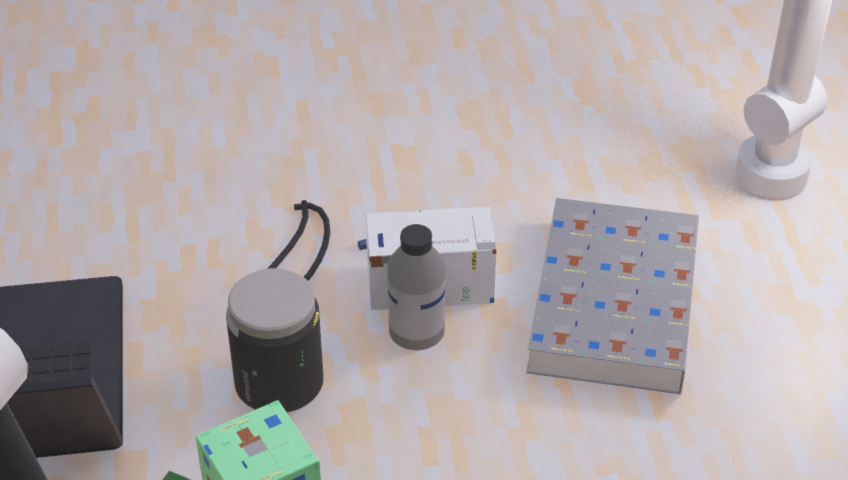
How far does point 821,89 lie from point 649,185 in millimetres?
208

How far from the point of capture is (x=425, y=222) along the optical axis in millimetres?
1594

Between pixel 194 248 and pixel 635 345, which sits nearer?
pixel 635 345

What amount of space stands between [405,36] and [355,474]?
2.182 ft

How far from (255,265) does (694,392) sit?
1.525 ft

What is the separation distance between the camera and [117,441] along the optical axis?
146.1 centimetres

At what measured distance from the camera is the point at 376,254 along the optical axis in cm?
156.1

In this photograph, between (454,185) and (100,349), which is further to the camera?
(454,185)

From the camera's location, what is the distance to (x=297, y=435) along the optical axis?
4.022ft

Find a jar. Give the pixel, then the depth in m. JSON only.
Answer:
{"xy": [275, 339], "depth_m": 1.443}

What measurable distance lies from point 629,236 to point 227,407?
0.443 meters

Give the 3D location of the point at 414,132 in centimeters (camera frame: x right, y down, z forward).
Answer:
(-1.1, -12.1, 181.2)

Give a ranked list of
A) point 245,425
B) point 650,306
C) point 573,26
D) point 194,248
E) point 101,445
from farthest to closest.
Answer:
1. point 573,26
2. point 194,248
3. point 650,306
4. point 101,445
5. point 245,425

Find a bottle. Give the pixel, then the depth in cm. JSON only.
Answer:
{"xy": [416, 290], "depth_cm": 151.4}

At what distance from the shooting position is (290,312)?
1.446m

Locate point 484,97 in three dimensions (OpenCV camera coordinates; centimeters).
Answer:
(7.0, -16.5, 185.7)

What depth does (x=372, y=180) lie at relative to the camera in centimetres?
175.3

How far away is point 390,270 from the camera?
152.2cm

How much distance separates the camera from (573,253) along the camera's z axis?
1621 mm
